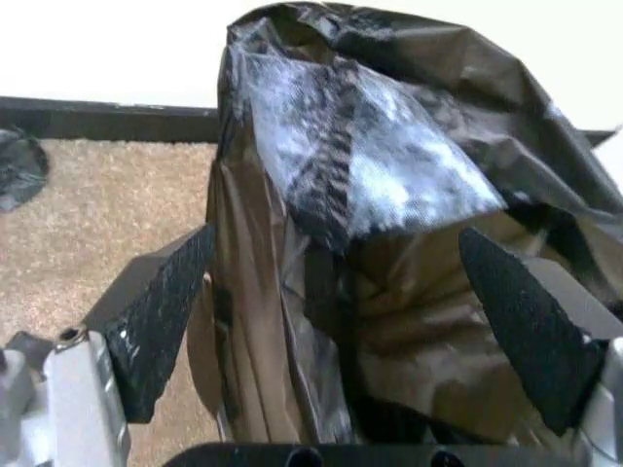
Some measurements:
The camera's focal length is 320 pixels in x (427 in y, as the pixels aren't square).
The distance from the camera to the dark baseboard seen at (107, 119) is 0.391 meters.
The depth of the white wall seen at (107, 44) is 0.324 meters.
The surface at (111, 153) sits 0.411 meters from the camera.
